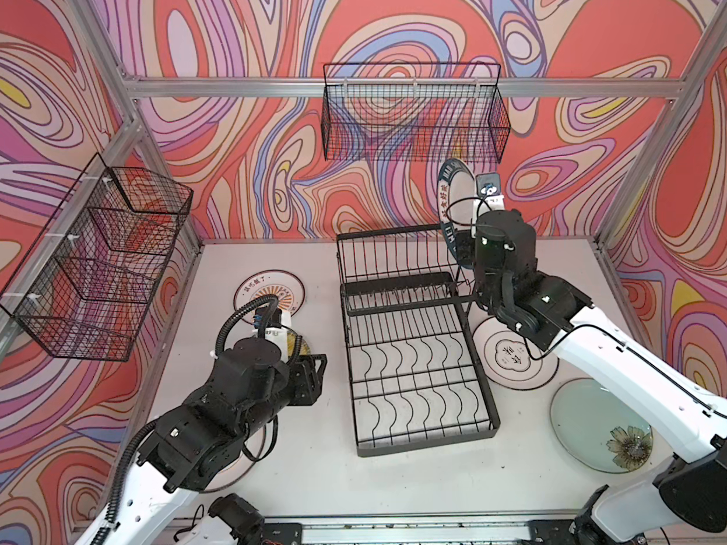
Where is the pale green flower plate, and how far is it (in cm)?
(607, 437), 86.0 cm
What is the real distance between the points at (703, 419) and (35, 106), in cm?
100.9
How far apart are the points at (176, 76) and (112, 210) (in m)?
0.348
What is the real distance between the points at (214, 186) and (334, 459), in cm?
74.6
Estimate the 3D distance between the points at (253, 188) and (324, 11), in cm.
47.6
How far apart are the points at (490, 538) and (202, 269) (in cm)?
94.2
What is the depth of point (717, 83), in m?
0.849
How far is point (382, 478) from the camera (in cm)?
82.4
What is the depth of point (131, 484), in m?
0.440
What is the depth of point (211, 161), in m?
1.072
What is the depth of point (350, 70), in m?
0.909
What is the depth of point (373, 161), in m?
1.087
